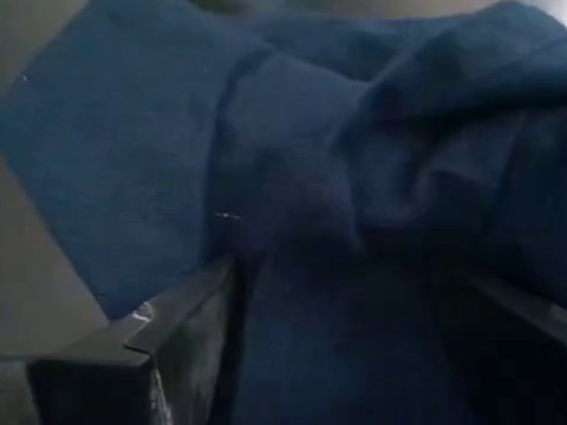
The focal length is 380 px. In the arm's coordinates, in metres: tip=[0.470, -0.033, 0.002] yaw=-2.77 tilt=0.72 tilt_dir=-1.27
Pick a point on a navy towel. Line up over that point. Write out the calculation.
Navy towel: pixel (320, 177)
Going straight down, the gripper lands at: (342, 278)
Offset right in the picture ≈ -0.008 m
Offset up in the picture ≈ 0.023 m
Picture right, in the arm's axes = (cos(yaw), sin(yaw)) = (cos(-2.77), sin(-2.77)) = (-0.932, -0.363)
Picture up, in the arm's axes = (-sin(yaw), cos(yaw)) = (0.363, -0.932)
Move = offset right × picture right + offset up × picture up = -0.008 × (-0.932, -0.363) + 0.023 × (0.363, -0.932) = (0.016, -0.019) m
New position = tip + move = (0.470, -0.033) + (0.016, -0.019) = (0.486, -0.052) m
Distance to move = √(0.016² + (-0.019)²) = 0.025 m
Lined up to begin with (within 0.02 m)? 0.025 ≥ 0.02, so no
